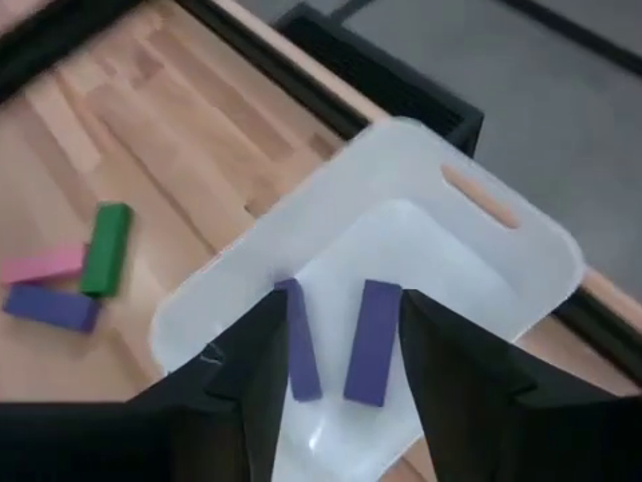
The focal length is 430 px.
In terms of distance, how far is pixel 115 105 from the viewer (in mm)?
415

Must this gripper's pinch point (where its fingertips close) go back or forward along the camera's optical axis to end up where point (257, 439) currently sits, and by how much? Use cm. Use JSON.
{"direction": "back", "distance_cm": 4.2}

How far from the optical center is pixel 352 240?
0.314 metres

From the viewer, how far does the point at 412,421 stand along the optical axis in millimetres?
255

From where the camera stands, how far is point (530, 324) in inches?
8.68

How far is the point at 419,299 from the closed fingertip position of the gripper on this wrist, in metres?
0.018

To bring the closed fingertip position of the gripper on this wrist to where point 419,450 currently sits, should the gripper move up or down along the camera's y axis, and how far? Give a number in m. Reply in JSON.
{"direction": "down", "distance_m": 0.107}

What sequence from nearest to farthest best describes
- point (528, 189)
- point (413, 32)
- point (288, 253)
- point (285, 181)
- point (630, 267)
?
point (288, 253) → point (285, 181) → point (630, 267) → point (528, 189) → point (413, 32)

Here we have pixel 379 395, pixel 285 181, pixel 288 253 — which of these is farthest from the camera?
pixel 285 181

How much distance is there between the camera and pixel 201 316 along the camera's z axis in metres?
0.260

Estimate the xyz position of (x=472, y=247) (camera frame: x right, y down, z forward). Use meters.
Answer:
(0.100, 0.004, 0.291)

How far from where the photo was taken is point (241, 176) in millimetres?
358

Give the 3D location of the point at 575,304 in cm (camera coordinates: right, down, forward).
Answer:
(15.3, 3.8, 26.4)

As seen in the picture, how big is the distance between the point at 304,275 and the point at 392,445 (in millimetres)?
122

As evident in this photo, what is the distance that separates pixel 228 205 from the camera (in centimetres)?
34.8

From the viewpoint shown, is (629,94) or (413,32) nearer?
(629,94)

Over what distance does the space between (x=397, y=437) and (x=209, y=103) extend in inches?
12.39

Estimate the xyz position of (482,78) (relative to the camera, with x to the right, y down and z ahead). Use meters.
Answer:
(0.511, -0.515, 1.381)

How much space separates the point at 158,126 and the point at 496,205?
0.990ft

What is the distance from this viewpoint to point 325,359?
0.285m

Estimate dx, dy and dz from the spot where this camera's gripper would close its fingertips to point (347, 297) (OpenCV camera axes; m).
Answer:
(0.010, 0.021, 0.190)

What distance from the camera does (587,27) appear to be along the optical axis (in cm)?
139.9

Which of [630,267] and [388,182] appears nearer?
[388,182]

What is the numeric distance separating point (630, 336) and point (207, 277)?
0.242m

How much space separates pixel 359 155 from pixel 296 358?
129mm

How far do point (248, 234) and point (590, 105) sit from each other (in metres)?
1.393

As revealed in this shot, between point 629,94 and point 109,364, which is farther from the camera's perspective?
point 629,94
